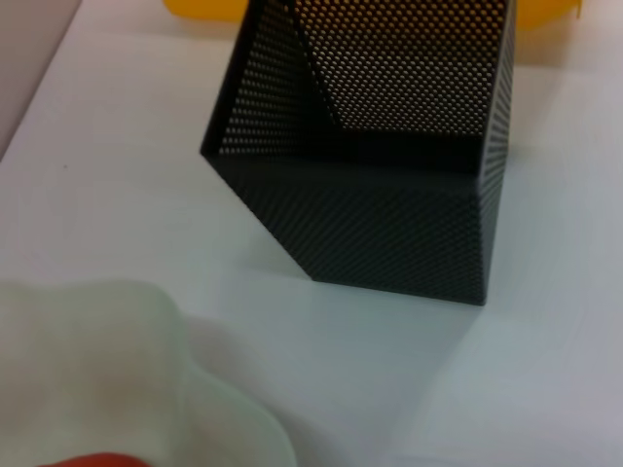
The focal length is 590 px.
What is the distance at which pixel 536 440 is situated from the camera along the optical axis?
0.683 ft

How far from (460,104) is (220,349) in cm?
14.1

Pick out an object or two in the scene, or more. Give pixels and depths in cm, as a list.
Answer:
- pen holder [389, 194]: 15.2 cm

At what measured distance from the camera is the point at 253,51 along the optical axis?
0.596ft

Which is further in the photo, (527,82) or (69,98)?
(69,98)

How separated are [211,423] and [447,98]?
0.505ft

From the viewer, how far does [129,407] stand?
0.244 metres

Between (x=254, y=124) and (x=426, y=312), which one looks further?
(x=426, y=312)

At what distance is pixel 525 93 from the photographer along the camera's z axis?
260 mm

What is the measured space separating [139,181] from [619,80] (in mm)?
223

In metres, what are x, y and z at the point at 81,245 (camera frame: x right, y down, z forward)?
(-0.110, 0.005, 0.294)

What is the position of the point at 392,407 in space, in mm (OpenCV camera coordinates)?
(33, 65, 226)

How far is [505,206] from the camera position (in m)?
0.243

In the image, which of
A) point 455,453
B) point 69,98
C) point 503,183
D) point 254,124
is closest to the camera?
point 254,124

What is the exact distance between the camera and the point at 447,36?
0.671 feet

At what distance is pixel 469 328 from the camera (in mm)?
229

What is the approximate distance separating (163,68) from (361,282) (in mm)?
172

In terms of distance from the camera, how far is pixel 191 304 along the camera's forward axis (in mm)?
265
